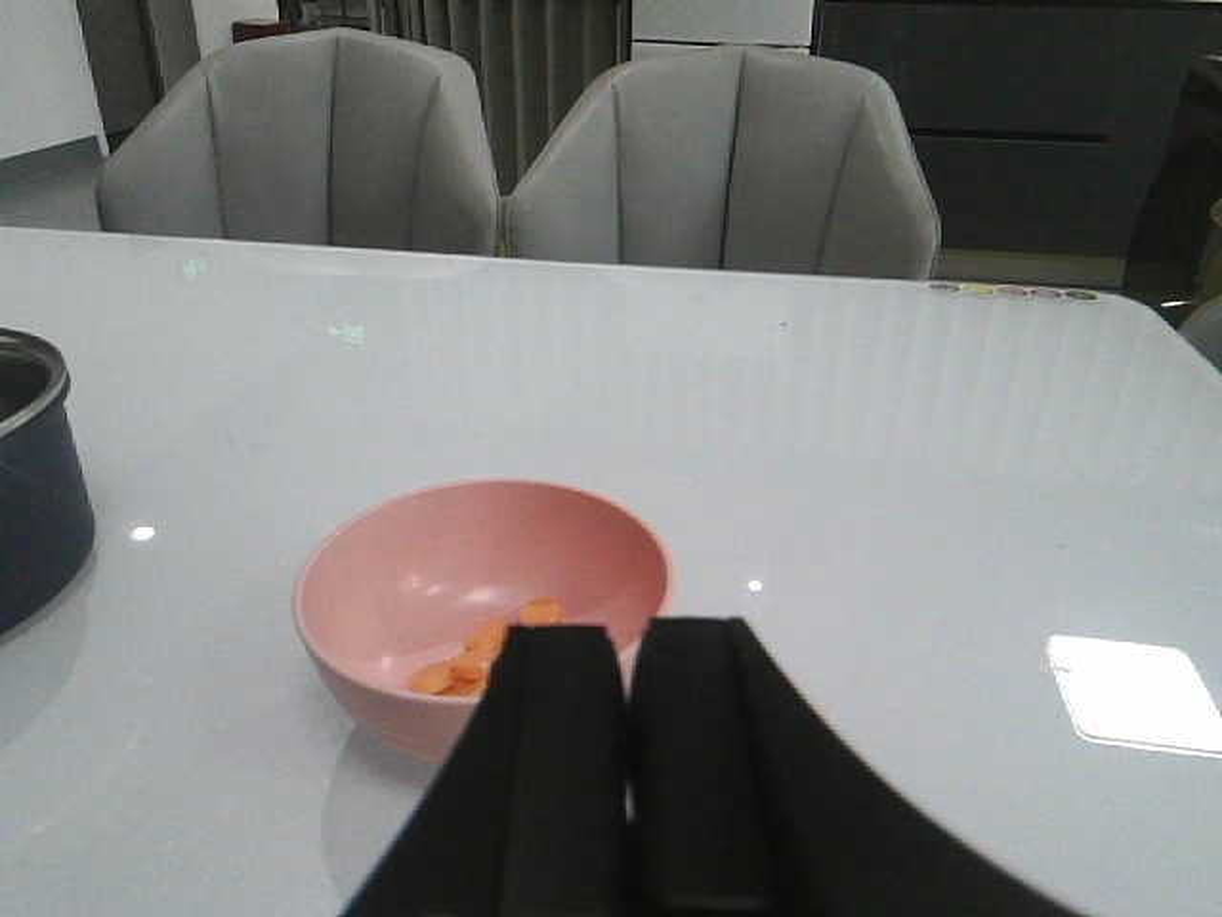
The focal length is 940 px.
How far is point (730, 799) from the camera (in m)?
0.09
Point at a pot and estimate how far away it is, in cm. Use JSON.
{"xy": [44, 501], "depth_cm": 39.4}
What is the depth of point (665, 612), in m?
0.32
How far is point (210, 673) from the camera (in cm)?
38.1
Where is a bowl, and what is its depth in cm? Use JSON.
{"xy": [443, 558], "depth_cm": 40.1}
